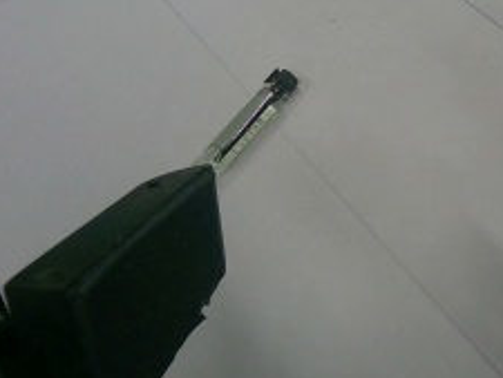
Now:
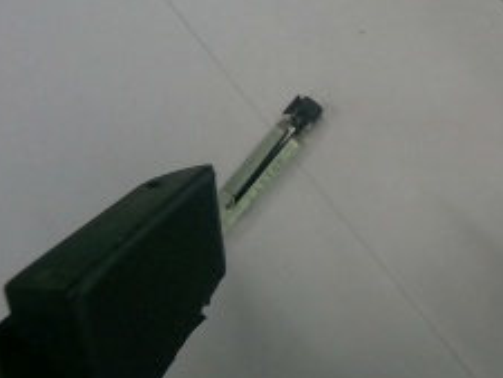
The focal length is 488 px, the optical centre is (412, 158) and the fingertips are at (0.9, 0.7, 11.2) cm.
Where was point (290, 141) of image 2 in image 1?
[270, 106]
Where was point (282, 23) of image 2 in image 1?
[266, 16]
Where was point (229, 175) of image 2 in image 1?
[216, 134]
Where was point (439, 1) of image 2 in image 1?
out of view
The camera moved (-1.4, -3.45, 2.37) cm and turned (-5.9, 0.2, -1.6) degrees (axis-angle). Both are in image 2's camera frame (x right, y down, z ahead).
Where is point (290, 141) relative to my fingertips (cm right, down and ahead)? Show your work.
In image 1: (270, 106)
Lens distortion: small
Corrected for the turn = (270, 106) rotated by (5.9, -0.2, 1.6) degrees = (268, 50)
Parallax in y = 50 - 141 = -91 px
Pixels from centre = 50 - 158 = -108 px
Depth = (focal length * move down - pixels from centre * move ahead) / parallax = (488 * (-3.45) - (-108) * 2.37) / (-91) = (-1683.6 - (-255.96)) / (-91) = -1427.64 / (-91) = 15.7 cm
Right of the camera = (x - centre x) * depth / focal length = (290 - 412) * 15.7 / 488 = -3.9 cm
Down from the camera = (y - centre y) * depth / focal length = (141 - 158) * 15.7 / 488 = -0.5 cm
From the fingertips = (right, down, depth) - fingertips = (-3.9, -0.5, 15.7) - (0.9, 0.7, 11.2) = (-4.8, -1.2, 4.5) cm
Between the fingers? no
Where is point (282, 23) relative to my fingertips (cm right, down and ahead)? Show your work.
In image 1: (266, 16)
Lens distortion: small
Corrected for the turn = (266, 16) rotated by (5.9, -0.2, 1.6) degrees = (264, -45)
Parallax in y = -45 - 23 = -68 px
Pixels from centre = -45 - 158 = -203 px
Depth = (focal length * move down - pixels from centre * move ahead) / parallax = (488 * (-3.45) - (-203) * 2.37) / (-68) = (-1683.6 - (-481.11)) / (-68) = -1202.49 / (-68) = 17.7 cm
Right of the camera = (x - centre x) * depth / focal length = (282 - 412) * 17.7 / 488 = -4.7 cm
Down from the camera = (y - centre y) * depth / focal length = (23 - 158) * 17.7 / 488 = -4.9 cm
From the fingertips = (right, down, depth) - fingertips = (-4.7, -4.9, 17.7) - (0.9, 0.7, 11.2) = (-5.6, -5.6, 6.5) cm
Between the fingers? no
